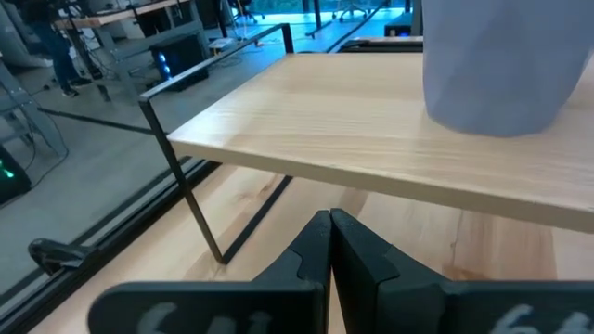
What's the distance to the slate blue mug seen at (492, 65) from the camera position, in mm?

Estimated at 144 mm.

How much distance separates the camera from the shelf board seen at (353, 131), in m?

The camera is 0.195 m from the shelf board seen at (353, 131).

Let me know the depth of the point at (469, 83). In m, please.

Looks like 0.156 m.

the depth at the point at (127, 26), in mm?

It's 3197 mm away.

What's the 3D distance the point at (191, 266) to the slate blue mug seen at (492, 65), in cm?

Best guess: 30.3 cm.

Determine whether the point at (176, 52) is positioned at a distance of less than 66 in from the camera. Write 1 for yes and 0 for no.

0

